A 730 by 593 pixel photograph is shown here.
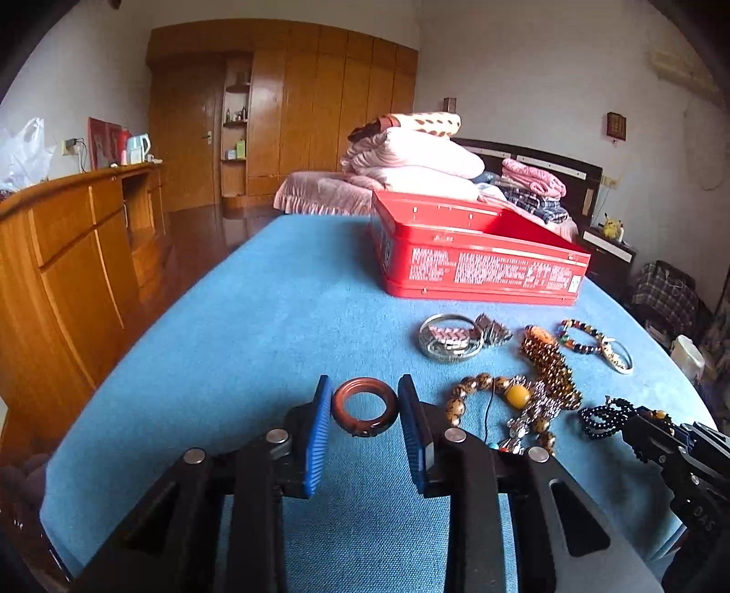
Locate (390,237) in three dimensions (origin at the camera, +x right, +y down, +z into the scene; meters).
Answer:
(0.023, -0.064, 0.241)

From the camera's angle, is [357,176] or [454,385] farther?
[357,176]

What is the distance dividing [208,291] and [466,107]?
11.742ft

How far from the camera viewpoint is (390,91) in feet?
9.727

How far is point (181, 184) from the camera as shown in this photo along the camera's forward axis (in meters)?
2.782

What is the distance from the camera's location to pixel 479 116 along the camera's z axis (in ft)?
7.991

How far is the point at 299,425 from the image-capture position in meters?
0.083

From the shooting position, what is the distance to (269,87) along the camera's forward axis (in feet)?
7.603

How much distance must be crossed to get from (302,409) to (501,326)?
16.8 centimetres

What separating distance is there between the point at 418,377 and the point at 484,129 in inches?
131.46

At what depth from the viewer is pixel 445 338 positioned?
7.37 inches

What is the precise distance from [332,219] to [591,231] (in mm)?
2143

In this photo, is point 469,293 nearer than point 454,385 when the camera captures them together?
No

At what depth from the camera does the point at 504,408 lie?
14.5 cm

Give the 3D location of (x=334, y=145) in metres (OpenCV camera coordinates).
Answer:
(-0.388, -2.085, 3.090)

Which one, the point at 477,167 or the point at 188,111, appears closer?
the point at 477,167

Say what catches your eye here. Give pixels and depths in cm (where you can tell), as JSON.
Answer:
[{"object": "wooden dresser", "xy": [69, 255]}, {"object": "watch", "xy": [450, 337], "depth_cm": 18.9}, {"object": "open red tin box", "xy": [475, 255], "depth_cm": 23.4}, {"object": "brown bangle", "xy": [364, 407]}]

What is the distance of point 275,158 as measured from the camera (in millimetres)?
2839
